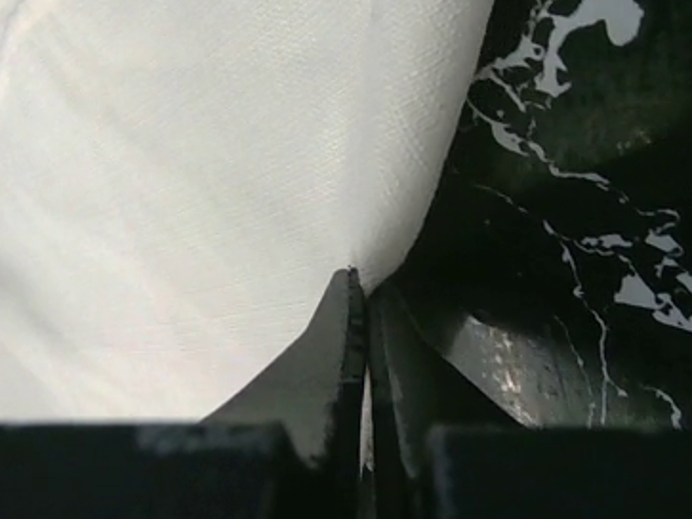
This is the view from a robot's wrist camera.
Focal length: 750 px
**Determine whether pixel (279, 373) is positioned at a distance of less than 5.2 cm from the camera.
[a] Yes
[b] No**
b

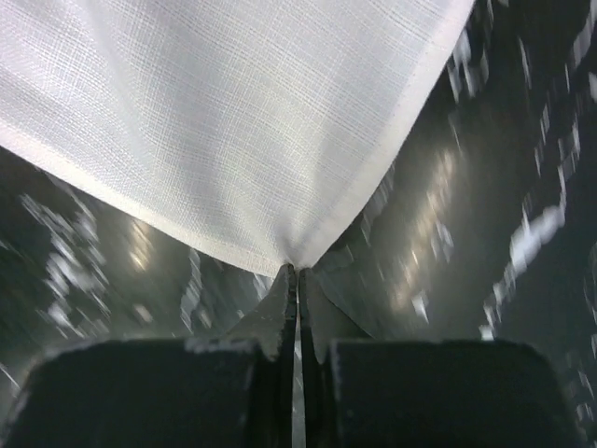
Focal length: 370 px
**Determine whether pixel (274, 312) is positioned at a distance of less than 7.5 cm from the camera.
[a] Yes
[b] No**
b

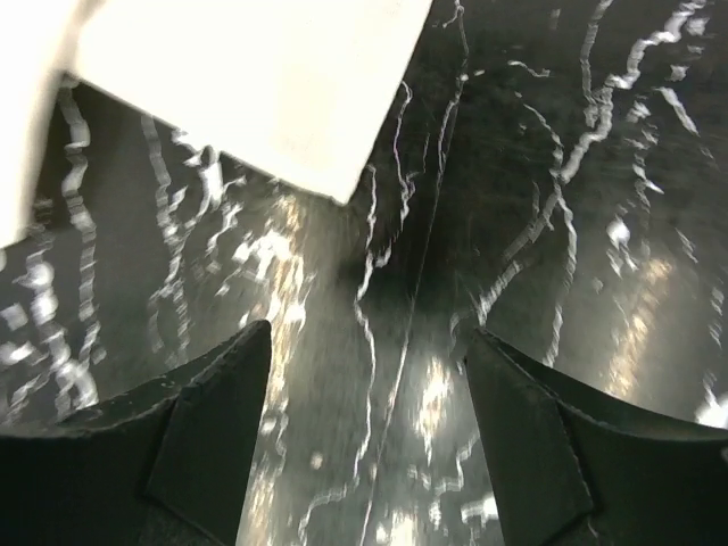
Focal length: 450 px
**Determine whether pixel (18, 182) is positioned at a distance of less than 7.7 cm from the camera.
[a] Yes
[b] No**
b

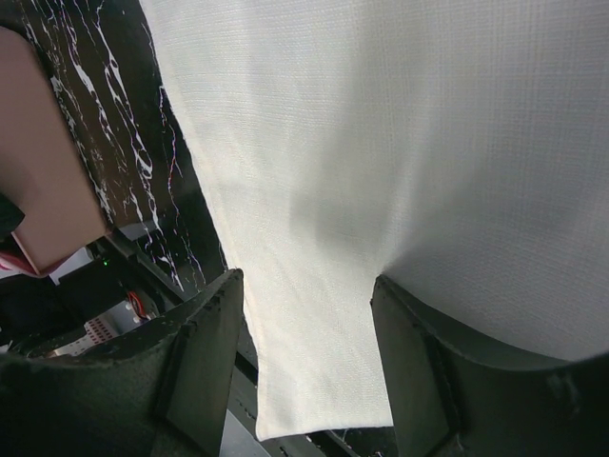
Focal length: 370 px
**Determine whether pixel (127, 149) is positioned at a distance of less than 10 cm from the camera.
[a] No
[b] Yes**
a

